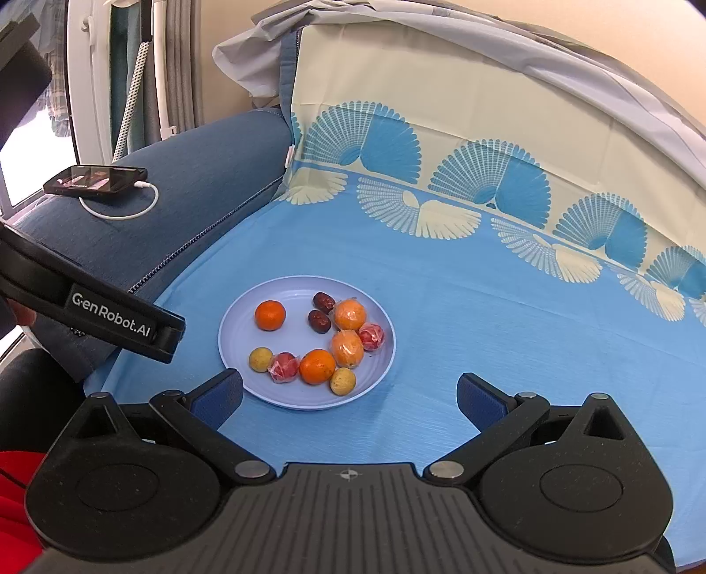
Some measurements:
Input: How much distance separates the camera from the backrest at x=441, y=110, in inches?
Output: 22.7 in
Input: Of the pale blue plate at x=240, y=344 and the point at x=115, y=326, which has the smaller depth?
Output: the point at x=115, y=326
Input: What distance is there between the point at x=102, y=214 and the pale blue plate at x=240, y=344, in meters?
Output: 0.226 m
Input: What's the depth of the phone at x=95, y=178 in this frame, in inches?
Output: 12.1 in
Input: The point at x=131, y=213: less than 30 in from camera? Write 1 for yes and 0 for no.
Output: 1
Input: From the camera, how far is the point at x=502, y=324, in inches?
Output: 16.8 in
